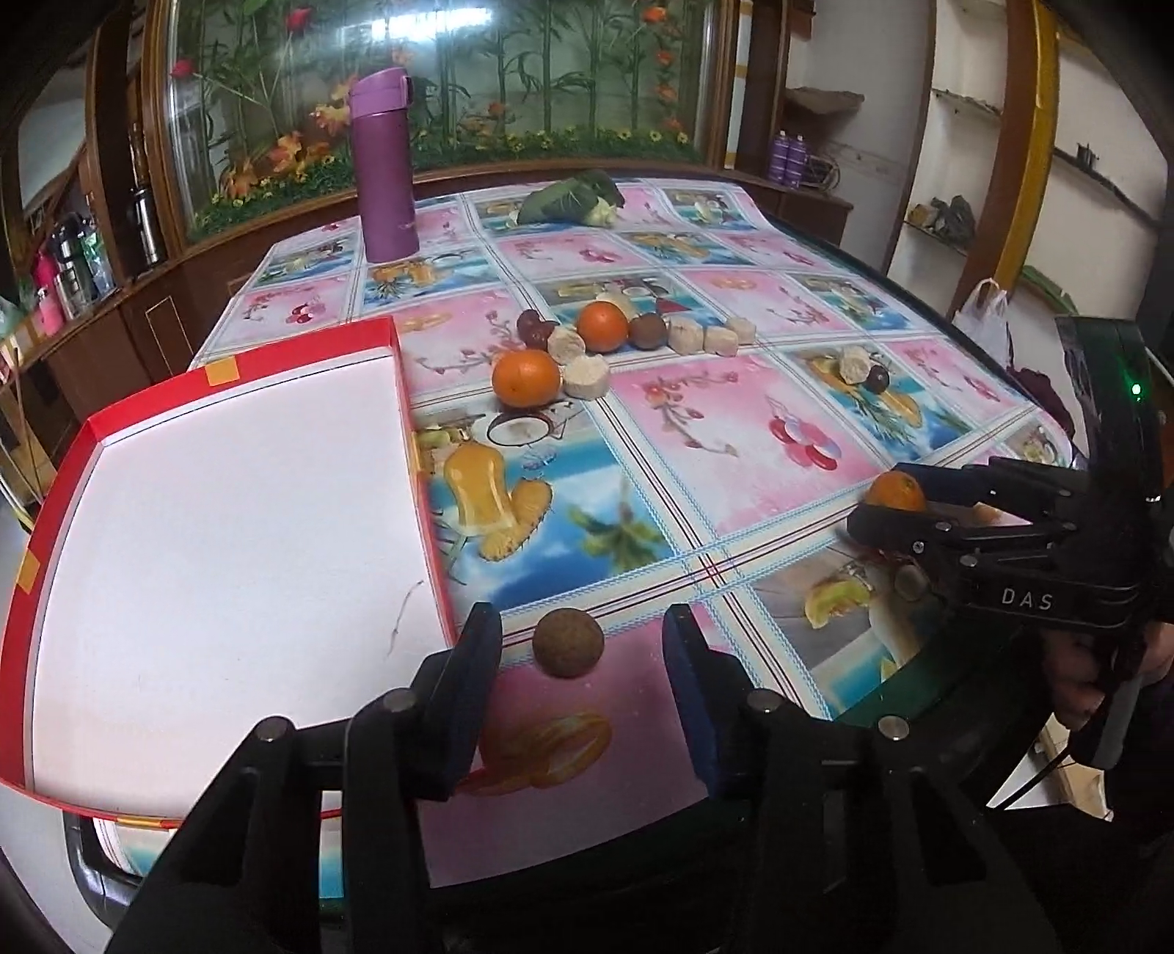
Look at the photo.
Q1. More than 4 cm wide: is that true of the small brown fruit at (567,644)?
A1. no

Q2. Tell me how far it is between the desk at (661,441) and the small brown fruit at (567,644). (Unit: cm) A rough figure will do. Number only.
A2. 13

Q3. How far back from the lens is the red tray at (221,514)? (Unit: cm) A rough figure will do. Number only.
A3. 17

